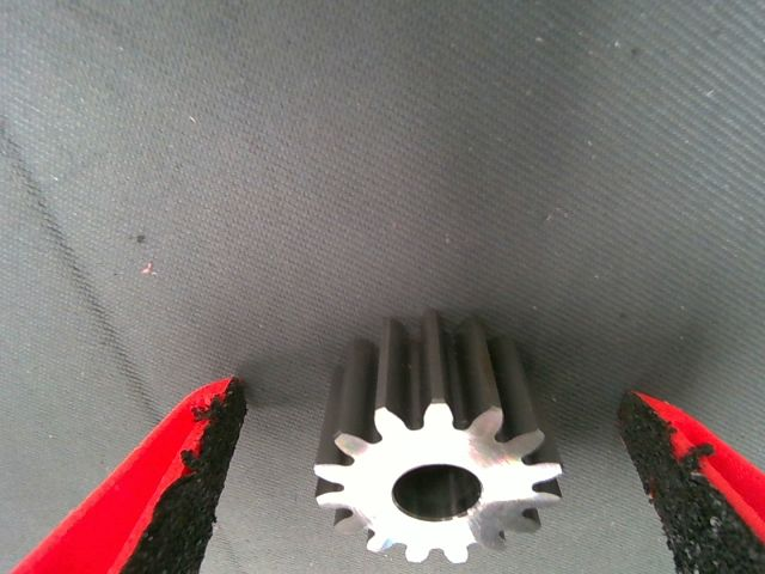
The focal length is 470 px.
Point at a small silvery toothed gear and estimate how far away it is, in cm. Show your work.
Location: (436, 459)
Edges: (318, 483), (529, 400)
Size in the image = √((529 − 318)² + (483 − 400)²) = 227 px
Physical size ≈ 3.8 cm
Distance = focal length × physical size / size in the image = 470 × 3.8 / 227 = 7.9 cm
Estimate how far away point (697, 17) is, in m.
0.063
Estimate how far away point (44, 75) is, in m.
0.069
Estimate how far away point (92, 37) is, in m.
0.066
